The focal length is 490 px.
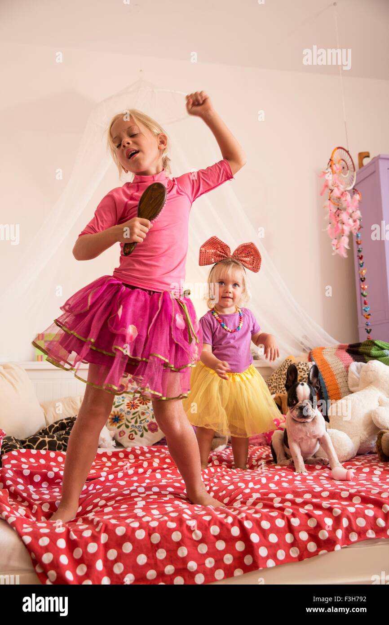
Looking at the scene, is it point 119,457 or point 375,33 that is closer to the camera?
point 119,457

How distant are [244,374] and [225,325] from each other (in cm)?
22

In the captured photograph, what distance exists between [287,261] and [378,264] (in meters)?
0.68

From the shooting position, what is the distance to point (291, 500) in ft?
3.99

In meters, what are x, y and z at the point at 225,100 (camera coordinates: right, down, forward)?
(0.24, -1.68, 3.86)

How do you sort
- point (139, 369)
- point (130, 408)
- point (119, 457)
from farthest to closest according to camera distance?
1. point (130, 408)
2. point (119, 457)
3. point (139, 369)

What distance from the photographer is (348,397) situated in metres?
2.09

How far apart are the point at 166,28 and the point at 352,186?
1.71 m

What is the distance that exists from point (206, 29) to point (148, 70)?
22.0 inches

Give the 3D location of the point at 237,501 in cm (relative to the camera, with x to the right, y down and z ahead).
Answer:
(12, 52, 133)

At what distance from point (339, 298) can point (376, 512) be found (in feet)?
9.46

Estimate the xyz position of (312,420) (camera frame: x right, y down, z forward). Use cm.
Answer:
(41, 37, 168)

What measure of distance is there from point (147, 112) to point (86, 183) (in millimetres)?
592

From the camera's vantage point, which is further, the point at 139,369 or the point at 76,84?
the point at 76,84

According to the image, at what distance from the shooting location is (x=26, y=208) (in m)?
3.41

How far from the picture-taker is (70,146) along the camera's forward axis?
3.52m

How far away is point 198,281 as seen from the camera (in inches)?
137

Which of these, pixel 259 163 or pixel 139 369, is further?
pixel 259 163

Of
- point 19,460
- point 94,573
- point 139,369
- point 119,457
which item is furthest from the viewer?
point 119,457

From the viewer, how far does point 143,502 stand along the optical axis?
130 centimetres

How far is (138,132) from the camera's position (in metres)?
1.43

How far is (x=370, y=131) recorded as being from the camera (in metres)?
4.10

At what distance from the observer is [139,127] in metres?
1.44
